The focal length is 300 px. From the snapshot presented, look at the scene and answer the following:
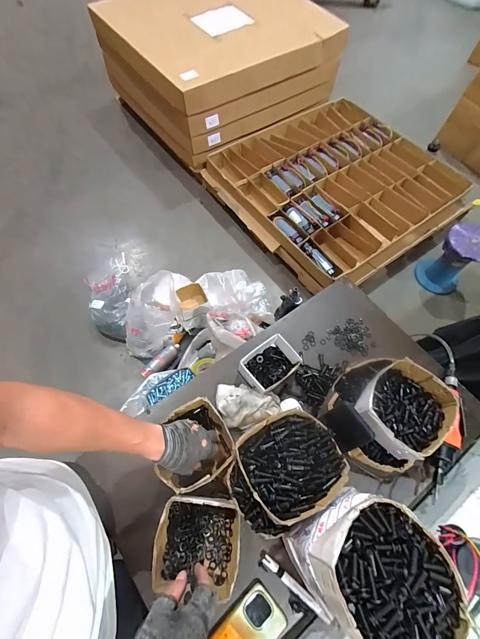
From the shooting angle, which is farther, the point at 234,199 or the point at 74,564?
the point at 234,199

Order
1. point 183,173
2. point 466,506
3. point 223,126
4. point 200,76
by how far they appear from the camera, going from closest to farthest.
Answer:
point 466,506 < point 200,76 < point 223,126 < point 183,173

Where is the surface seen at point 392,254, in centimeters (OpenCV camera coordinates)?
(78.4, -33.3, 158.4)

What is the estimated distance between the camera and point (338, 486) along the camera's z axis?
47.8 centimetres

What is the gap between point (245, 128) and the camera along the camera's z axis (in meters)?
1.792

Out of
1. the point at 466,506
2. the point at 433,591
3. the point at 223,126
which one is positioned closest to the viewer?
the point at 433,591

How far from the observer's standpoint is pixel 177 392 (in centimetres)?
67.7

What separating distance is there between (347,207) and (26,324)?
1836 millimetres

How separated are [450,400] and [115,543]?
68.3 cm

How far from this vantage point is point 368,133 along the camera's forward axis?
1920mm

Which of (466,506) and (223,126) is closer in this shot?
(466,506)

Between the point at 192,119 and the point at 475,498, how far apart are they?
1.810 metres

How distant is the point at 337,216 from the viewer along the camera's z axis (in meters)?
1.590

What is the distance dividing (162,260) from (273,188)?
0.776 metres

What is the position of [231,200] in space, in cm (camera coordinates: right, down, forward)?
(-4.9, -66.5, 171.7)

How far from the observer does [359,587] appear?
33.4cm

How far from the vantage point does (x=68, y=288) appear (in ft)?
5.604

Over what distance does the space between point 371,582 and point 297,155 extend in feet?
6.238

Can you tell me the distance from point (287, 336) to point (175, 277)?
957 mm

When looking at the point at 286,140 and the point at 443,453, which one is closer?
the point at 443,453

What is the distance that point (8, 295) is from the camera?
1.604m

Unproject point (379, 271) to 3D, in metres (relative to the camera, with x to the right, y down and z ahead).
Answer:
(0.721, -0.245, 1.595)

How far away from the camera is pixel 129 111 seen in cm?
197.7
